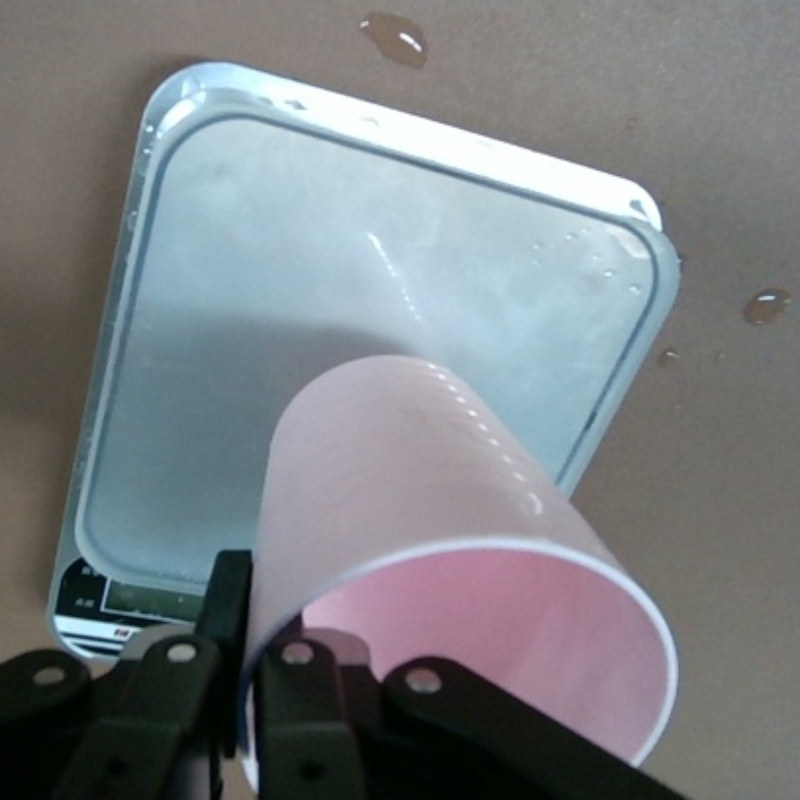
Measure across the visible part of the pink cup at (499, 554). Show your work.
Actual size ≈ 8.0 cm
Edges: (262, 495), (643, 590)
Size in the image = √((643 - 262)² + (590 - 495)²) = 393 px
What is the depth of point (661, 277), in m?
0.200
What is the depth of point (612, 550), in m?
0.290
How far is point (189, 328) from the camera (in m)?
0.194
